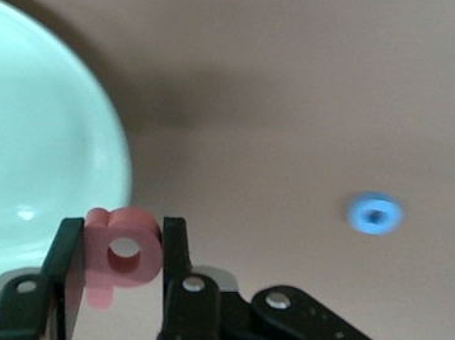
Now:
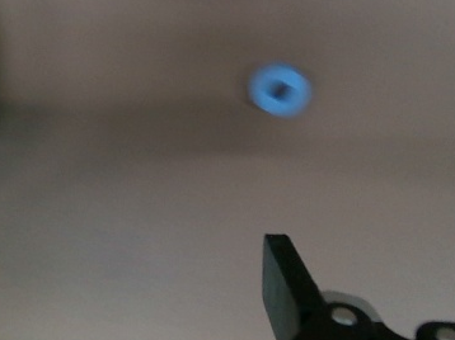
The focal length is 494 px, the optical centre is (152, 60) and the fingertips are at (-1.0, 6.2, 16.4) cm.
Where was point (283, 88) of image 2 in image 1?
[376, 213]
